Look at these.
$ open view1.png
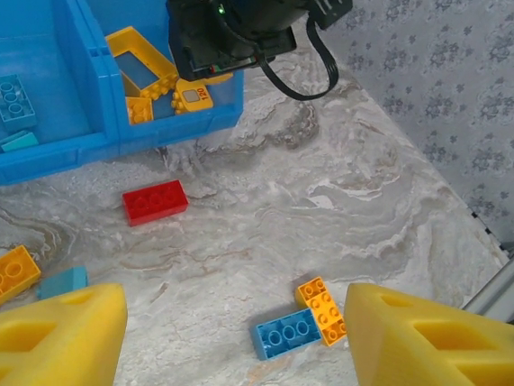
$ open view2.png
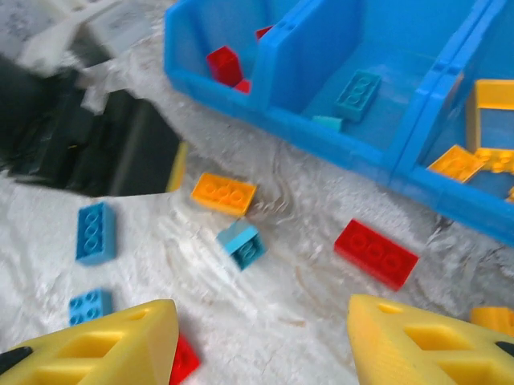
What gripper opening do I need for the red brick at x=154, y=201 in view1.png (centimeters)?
3.6 centimeters
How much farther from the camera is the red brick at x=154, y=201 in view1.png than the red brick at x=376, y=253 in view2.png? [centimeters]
10.6 centimeters
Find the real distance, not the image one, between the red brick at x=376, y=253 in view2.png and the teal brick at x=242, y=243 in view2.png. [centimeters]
11.6 centimeters
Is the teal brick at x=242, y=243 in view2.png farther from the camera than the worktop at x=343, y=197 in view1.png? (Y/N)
N
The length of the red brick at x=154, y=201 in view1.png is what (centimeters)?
6.5 centimeters
